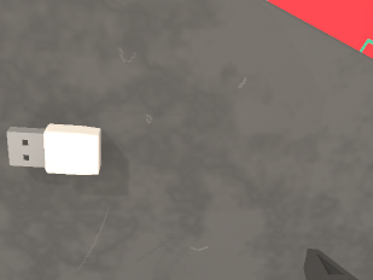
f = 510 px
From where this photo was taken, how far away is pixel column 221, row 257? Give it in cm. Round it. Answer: 19 cm
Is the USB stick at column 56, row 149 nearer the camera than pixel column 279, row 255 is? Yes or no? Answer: Yes
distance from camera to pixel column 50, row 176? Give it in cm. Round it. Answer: 17 cm
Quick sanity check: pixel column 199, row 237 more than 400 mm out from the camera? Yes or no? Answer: No
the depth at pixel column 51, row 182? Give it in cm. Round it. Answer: 18 cm
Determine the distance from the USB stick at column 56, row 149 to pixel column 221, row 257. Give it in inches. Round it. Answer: 3 in
